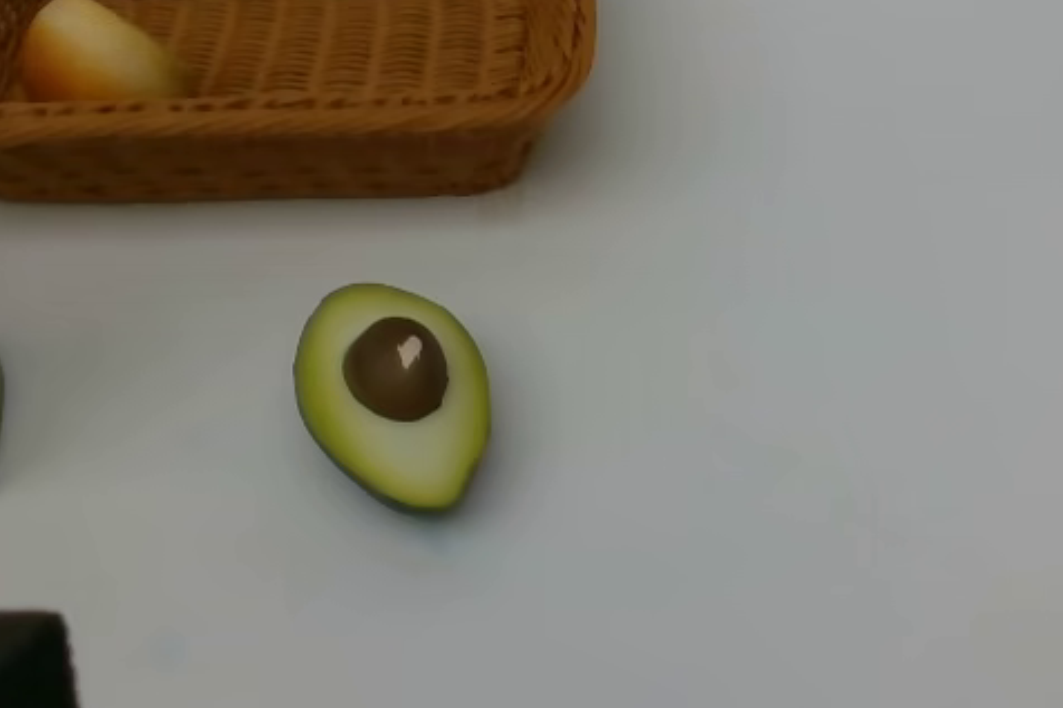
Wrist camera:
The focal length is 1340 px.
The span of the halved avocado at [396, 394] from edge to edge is 7 centimetres.
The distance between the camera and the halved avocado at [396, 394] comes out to 44 centimetres.
